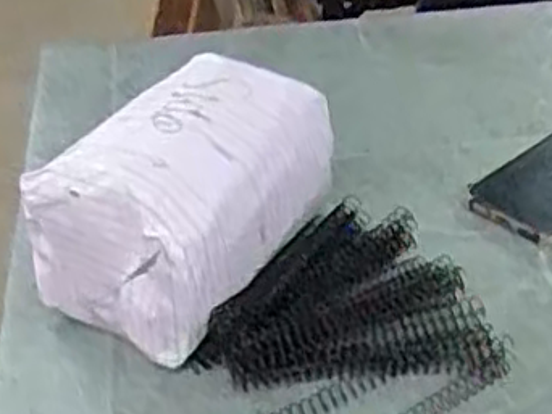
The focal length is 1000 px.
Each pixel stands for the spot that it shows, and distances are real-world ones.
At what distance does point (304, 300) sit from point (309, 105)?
124mm

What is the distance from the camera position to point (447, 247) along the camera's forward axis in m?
0.657

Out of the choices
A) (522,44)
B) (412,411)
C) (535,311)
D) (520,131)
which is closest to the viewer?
(412,411)

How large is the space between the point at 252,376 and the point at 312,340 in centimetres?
4.0

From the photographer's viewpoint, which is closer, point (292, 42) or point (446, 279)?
point (446, 279)

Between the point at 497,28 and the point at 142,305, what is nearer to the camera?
the point at 142,305

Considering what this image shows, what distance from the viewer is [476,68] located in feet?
2.749

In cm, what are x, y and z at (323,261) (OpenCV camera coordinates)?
(3.0, 3.4, 62.7)

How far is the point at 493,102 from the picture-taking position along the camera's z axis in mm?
788

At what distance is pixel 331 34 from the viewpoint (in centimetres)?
96.8

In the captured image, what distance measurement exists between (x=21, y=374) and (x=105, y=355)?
0.047m

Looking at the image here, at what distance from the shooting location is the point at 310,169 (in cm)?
62.8

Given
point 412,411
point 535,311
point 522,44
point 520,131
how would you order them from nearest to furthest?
point 412,411 → point 535,311 → point 520,131 → point 522,44

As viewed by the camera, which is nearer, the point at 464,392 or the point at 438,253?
the point at 464,392

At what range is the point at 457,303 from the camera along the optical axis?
0.608m

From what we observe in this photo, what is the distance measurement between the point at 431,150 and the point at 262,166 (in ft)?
0.672

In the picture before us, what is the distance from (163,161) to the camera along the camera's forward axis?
22.51 inches

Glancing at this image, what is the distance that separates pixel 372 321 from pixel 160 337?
12.4 cm

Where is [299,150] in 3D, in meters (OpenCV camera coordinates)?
(0.014, -0.035, 0.616)

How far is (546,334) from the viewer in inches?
23.32

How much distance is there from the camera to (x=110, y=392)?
56.6 centimetres

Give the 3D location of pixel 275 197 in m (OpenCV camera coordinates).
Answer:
(0.000, -0.006, 0.606)

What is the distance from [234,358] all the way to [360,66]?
0.460 m
